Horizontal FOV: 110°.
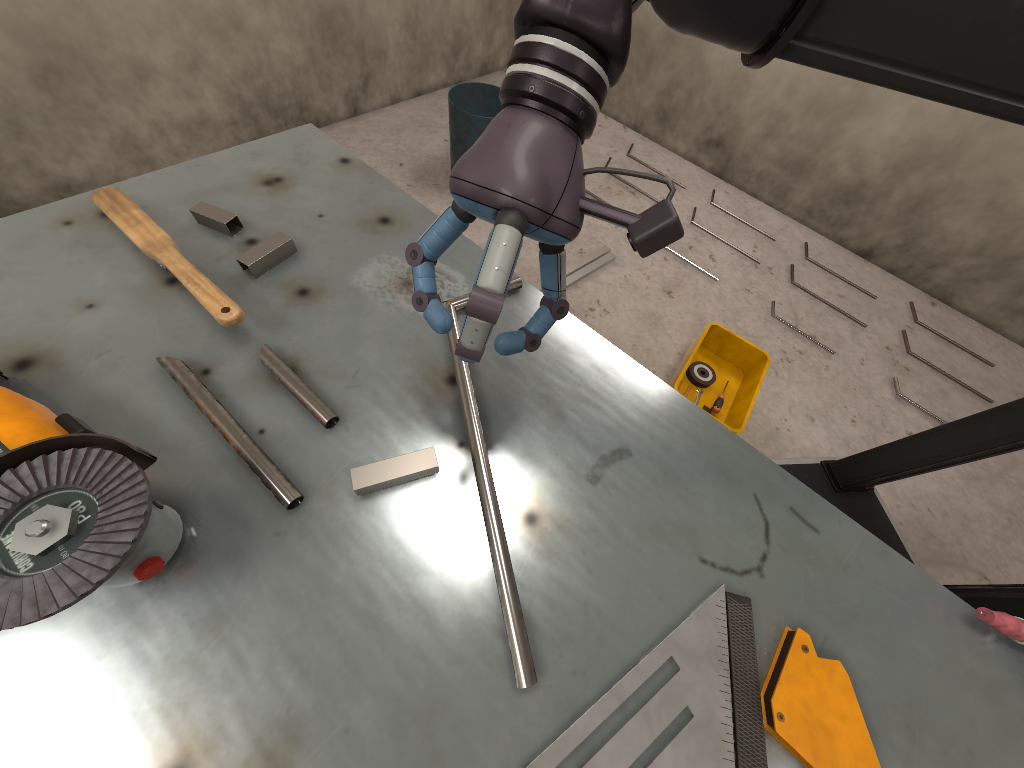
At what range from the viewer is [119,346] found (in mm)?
361

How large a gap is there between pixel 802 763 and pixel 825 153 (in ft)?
9.51

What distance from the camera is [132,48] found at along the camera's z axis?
1.40 metres

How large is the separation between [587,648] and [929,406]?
238.4 cm

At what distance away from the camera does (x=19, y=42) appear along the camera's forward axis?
1.21m

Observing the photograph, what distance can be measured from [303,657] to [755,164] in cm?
312.4

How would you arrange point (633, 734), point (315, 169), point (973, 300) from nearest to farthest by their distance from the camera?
point (633, 734) < point (315, 169) < point (973, 300)

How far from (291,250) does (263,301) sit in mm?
80

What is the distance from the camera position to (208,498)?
12.06 inches

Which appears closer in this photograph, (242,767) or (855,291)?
(242,767)

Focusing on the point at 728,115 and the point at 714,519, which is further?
the point at 728,115

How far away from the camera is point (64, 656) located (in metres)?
0.25

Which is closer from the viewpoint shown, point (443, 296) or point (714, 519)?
point (714, 519)

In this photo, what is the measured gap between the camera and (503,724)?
0.862ft

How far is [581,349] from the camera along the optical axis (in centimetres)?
44.5

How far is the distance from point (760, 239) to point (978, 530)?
1680 millimetres

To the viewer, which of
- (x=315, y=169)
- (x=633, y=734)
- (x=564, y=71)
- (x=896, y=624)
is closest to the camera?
(x=564, y=71)

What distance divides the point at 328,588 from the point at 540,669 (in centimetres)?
17.9

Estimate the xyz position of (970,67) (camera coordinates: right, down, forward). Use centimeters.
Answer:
(23.7, -16.4, 18.7)

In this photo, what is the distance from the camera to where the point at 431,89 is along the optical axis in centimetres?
247.7

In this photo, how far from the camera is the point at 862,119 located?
75.28 inches

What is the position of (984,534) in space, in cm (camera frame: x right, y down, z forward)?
(184.8, 58.8, 140.9)

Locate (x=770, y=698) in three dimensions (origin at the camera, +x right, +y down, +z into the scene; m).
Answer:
(0.206, 0.250, 0.287)
